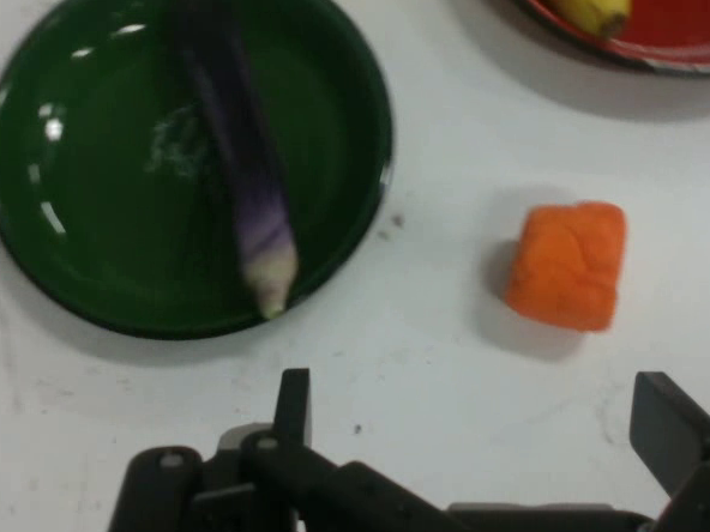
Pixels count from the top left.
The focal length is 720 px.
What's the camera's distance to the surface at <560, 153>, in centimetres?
40.8cm
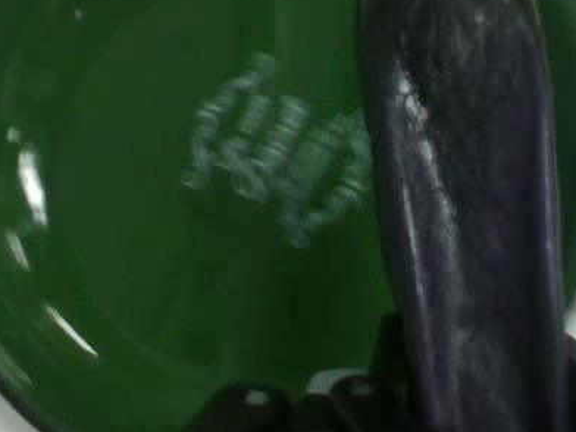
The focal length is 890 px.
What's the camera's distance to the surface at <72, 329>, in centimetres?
30.9cm
